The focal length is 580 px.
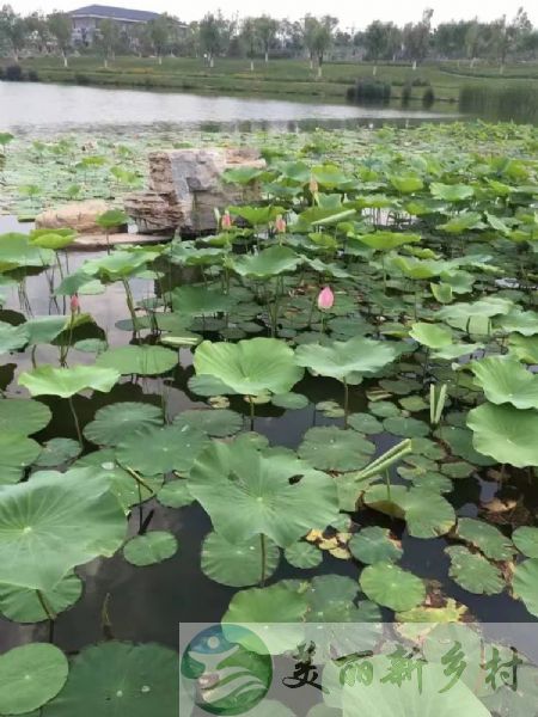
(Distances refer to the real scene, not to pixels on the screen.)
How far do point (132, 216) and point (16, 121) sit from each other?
1294 centimetres

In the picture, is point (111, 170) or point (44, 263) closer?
point (44, 263)

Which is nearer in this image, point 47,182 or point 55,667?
point 55,667

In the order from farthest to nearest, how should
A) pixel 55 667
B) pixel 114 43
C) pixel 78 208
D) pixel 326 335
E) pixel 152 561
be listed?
pixel 114 43 → pixel 78 208 → pixel 326 335 → pixel 152 561 → pixel 55 667

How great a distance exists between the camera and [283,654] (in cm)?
142

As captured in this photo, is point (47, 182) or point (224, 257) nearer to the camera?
point (224, 257)

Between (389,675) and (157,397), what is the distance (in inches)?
70.6

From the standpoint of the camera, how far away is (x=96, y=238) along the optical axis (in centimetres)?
500

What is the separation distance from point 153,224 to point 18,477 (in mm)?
3787

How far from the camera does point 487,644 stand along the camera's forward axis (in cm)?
150

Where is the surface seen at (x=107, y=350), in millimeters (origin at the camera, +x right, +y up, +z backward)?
(-813, 39, -2895)

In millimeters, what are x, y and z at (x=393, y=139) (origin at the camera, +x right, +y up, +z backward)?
(2598, 4562, -12000)

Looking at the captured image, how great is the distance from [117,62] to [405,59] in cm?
3202

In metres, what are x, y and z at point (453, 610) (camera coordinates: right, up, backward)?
(0.51, -0.70, -1.60)

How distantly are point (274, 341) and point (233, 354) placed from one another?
18cm

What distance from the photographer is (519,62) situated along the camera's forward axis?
59.7 metres

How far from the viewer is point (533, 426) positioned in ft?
6.56

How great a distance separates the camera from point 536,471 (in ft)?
7.23

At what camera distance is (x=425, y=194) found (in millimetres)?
5723

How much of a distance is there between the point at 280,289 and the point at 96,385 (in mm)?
1982

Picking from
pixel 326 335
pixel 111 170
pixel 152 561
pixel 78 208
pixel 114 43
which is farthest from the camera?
pixel 114 43

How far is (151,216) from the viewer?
5.32 metres

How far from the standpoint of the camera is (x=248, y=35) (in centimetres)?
5744
